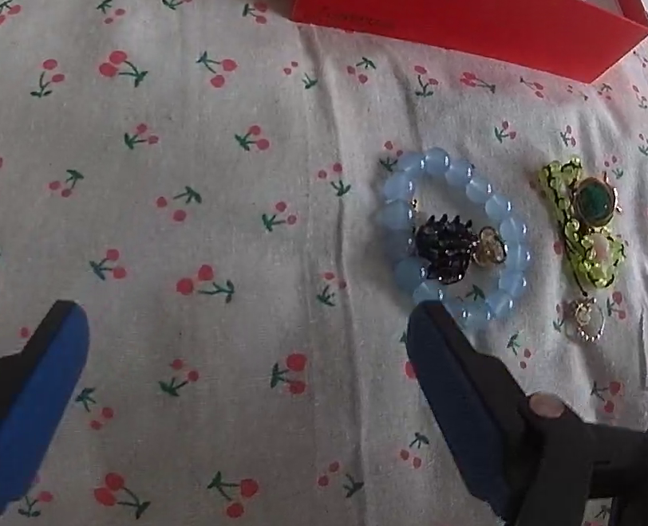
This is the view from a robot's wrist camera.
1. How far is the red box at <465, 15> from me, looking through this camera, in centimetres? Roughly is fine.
about 19 centimetres
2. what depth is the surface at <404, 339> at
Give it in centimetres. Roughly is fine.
about 17 centimetres
